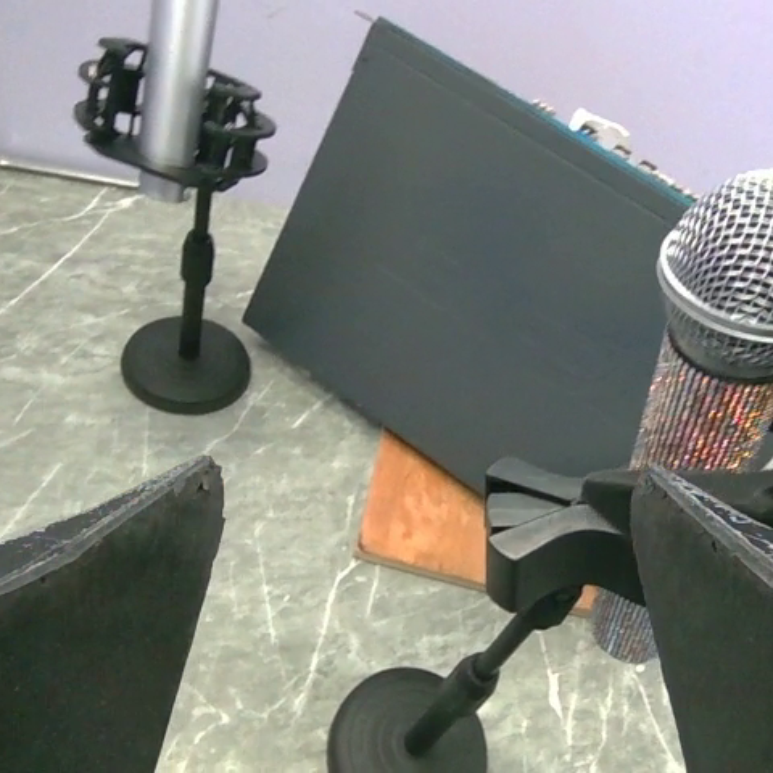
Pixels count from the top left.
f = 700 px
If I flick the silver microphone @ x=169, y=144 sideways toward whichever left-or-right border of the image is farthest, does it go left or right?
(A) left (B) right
B
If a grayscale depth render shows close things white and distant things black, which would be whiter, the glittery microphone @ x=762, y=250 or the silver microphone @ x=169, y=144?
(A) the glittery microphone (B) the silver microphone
A
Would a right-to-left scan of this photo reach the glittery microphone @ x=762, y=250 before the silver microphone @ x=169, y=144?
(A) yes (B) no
A
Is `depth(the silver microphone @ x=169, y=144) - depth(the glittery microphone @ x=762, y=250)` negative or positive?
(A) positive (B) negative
A
